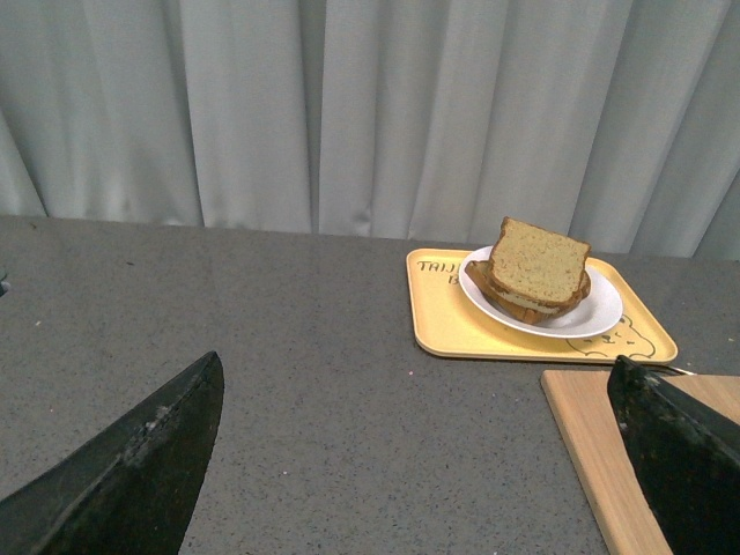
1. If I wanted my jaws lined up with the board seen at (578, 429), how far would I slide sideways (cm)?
I'd say 18.5 cm right.
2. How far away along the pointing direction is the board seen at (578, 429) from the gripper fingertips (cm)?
22.2 cm.
